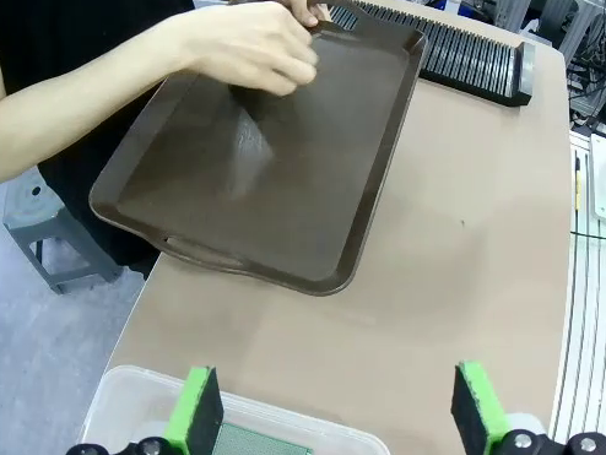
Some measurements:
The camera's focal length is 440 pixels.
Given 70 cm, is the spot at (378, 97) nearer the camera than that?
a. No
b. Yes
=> b. Yes
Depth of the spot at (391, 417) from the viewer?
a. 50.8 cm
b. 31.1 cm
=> a. 50.8 cm
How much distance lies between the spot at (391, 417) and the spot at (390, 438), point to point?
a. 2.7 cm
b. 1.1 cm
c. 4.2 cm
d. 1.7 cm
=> a. 2.7 cm
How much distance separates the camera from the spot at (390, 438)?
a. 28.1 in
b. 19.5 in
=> b. 19.5 in
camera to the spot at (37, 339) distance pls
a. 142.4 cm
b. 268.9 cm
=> a. 142.4 cm
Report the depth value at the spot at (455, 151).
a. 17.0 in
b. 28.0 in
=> b. 28.0 in
